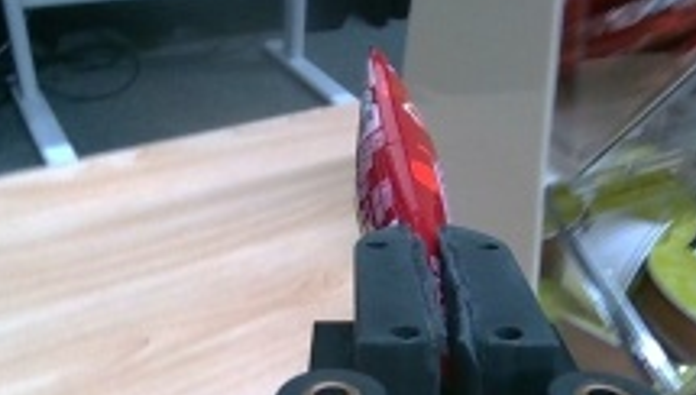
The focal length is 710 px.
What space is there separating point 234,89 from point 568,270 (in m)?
1.806

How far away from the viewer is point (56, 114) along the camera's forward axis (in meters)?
1.774

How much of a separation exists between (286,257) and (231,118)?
149.3 centimetres

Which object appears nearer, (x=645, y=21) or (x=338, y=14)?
(x=645, y=21)

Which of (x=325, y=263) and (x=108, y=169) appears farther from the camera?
(x=108, y=169)

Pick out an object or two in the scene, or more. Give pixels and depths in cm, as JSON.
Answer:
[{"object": "sachet", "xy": [399, 163], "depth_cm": 15.2}]

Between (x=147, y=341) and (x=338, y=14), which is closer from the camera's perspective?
(x=147, y=341)

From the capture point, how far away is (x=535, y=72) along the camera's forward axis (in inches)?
9.62

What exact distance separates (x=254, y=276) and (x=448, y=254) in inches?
11.45

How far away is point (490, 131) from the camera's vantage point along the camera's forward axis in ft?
0.890

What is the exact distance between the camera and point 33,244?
39.2 cm

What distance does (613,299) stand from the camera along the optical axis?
24.6cm

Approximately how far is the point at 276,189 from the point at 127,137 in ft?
4.464

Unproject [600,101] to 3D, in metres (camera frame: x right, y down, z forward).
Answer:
(0.087, -0.033, 0.245)

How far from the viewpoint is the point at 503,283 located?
93 mm

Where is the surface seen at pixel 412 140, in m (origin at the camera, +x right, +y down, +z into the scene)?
(0.015, -0.013, 0.166)

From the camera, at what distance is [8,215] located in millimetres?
409

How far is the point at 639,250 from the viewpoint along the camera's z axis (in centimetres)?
28.7
